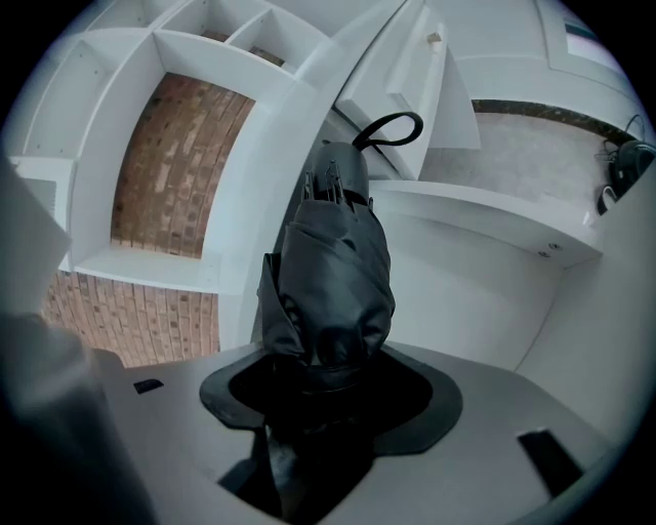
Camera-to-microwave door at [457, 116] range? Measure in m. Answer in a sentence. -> I can't tell, because I don't see any microwave door.
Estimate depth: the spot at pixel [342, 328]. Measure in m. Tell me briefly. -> Roughly 0.071 m from the viewpoint.
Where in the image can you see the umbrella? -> [331, 276]
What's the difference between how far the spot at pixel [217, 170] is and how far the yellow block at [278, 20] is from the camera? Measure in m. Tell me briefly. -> I can't see the yellow block here.
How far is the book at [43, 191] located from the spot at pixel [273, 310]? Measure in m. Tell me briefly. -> I don't see the book anywhere in the frame.
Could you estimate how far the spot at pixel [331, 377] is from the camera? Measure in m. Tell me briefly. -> Roughly 0.070 m from the viewpoint.
